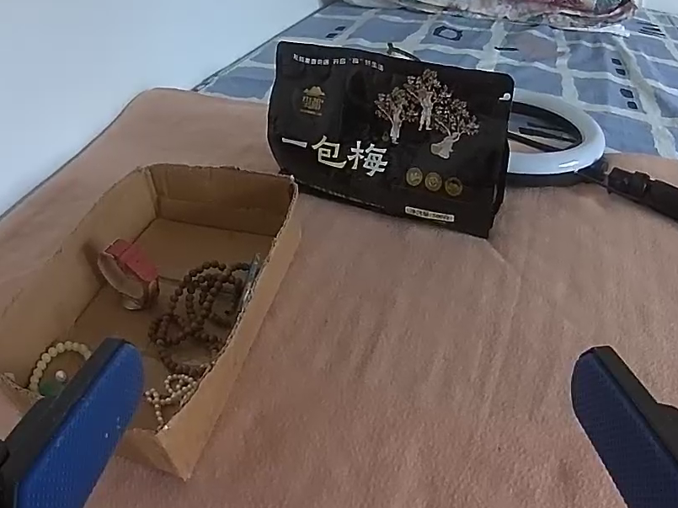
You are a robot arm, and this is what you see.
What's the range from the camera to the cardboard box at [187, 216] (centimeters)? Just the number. 49.0
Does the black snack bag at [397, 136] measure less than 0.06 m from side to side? No
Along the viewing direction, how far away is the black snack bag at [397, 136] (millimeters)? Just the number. 475
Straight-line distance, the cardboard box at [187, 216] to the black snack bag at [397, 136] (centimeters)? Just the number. 21.7
